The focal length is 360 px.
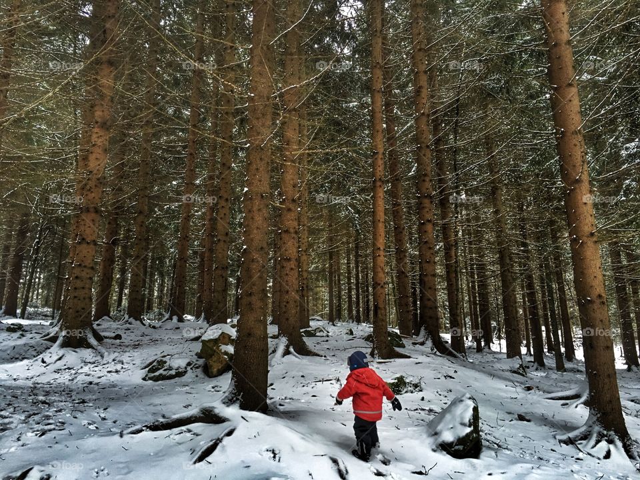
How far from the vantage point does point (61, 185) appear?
17.0 meters

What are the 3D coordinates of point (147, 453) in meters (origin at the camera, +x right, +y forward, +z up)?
(-1.97, 4.13, -2.43)

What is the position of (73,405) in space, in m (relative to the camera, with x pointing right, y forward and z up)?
(-4.10, 6.00, -2.75)

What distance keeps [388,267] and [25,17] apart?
1958 centimetres

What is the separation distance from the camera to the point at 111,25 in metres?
10.5

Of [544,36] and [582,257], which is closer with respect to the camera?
[582,257]

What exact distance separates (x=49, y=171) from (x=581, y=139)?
14503 mm

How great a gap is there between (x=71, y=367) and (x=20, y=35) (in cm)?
791

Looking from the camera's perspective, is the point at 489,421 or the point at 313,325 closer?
the point at 489,421

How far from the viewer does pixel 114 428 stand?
500 cm

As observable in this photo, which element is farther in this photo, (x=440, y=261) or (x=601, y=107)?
(x=440, y=261)

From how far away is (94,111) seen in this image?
1080 cm

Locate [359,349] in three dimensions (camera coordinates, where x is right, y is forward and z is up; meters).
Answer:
(1.27, 11.75, -3.57)

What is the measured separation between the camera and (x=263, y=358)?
213 inches

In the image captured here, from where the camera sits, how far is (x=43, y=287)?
39.4m

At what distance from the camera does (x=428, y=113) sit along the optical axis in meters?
11.6

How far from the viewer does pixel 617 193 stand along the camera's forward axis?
42.9ft

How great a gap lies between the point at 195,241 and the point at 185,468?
26316 mm

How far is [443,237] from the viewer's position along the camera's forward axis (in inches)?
548

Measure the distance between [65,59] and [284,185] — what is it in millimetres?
10468

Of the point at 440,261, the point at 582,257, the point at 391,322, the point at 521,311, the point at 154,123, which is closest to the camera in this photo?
the point at 582,257

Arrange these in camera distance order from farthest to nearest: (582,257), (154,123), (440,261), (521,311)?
1. (521,311)
2. (440,261)
3. (154,123)
4. (582,257)

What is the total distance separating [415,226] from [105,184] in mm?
14231
